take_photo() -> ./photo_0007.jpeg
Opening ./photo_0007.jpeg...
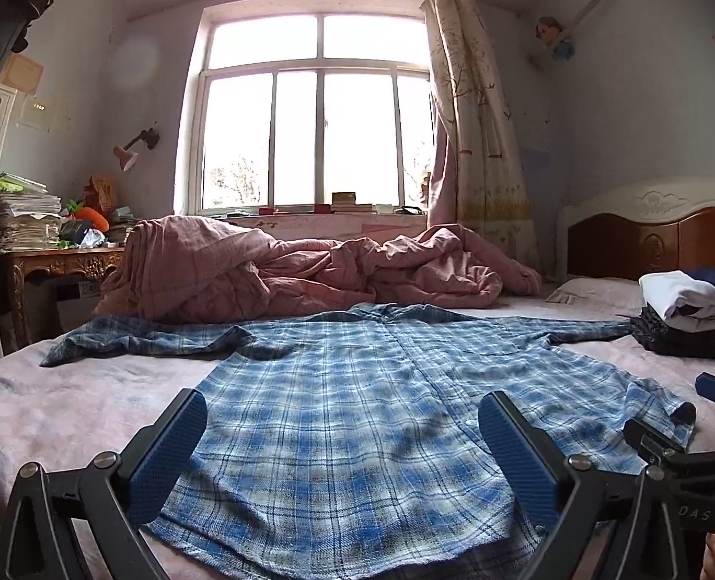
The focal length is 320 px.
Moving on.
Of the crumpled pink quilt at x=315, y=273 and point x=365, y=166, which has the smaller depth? the crumpled pink quilt at x=315, y=273
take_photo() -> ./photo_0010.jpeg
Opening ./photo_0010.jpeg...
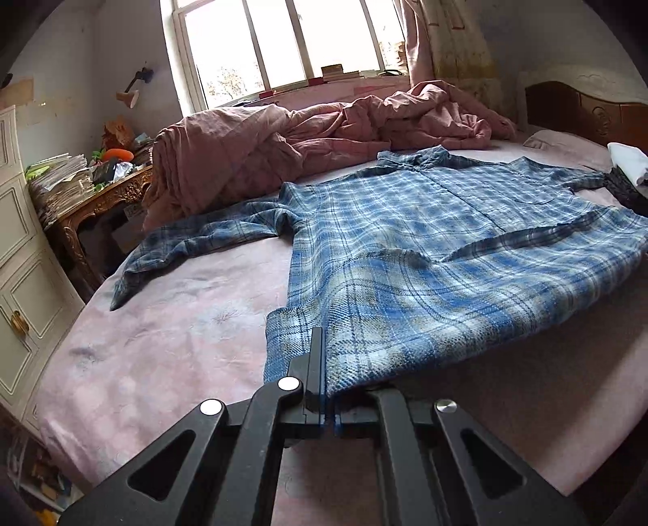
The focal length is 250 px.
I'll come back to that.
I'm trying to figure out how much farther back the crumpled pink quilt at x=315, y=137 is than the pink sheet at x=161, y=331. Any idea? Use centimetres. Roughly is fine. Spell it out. forty-six centimetres
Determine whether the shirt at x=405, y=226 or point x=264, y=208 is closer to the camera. the shirt at x=405, y=226
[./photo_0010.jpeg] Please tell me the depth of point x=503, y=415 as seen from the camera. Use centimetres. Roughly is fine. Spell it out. eleven centimetres
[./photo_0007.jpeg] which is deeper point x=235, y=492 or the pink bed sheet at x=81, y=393 the pink bed sheet at x=81, y=393
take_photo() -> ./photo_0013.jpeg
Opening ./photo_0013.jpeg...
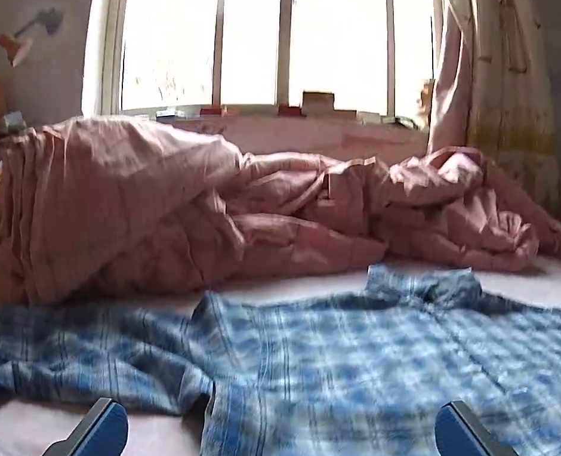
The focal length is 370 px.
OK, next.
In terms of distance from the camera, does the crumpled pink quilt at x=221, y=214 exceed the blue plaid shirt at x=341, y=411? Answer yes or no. yes
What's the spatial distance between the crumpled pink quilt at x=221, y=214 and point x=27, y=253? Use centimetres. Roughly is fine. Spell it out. twenty-nine centimetres
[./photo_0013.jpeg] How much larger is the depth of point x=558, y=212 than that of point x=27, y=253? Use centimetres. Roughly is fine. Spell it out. eighty-four centimetres
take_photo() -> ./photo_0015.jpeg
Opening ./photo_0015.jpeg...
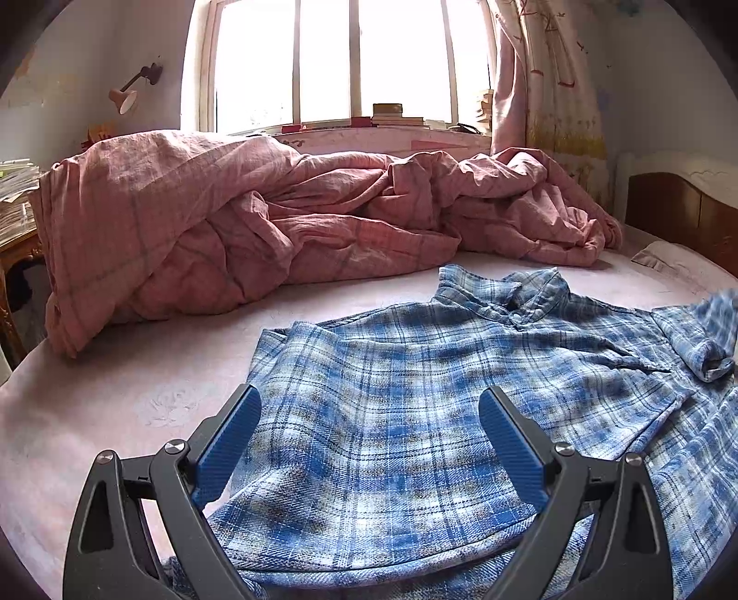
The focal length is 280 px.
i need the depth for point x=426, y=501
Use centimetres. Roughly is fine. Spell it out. thirteen centimetres
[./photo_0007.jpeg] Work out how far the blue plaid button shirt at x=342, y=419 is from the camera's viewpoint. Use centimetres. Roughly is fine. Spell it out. thirty centimetres
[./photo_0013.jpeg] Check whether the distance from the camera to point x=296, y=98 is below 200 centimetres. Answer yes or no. yes
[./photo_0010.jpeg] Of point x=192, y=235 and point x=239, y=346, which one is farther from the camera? point x=192, y=235
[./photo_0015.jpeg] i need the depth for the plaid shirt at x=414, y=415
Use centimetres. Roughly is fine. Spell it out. twenty centimetres
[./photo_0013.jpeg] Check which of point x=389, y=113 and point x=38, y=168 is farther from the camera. point x=389, y=113
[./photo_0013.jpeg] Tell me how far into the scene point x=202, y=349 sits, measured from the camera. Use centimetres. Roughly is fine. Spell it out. thirty-four centimetres
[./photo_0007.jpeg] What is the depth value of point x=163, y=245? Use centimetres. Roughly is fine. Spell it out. sixty-two centimetres
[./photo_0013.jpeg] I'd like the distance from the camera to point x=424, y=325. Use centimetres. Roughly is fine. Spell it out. forty-five centimetres
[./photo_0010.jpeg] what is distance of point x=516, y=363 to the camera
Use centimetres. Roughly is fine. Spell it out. thirteen centimetres
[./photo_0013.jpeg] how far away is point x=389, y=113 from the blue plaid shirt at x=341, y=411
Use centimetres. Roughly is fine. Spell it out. one hundred forty-five centimetres
